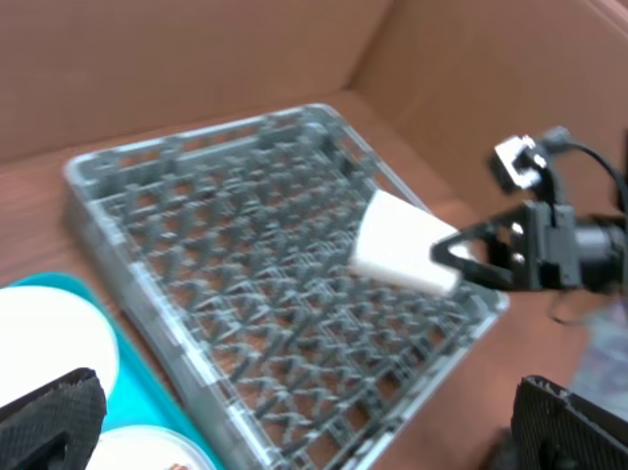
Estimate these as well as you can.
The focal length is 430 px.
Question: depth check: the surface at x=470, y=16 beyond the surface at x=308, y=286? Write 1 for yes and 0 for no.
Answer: 1

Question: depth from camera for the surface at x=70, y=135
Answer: 64.1cm

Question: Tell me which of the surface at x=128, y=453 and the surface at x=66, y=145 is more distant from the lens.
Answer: The surface at x=66, y=145

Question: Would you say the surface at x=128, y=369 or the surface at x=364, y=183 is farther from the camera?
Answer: The surface at x=364, y=183

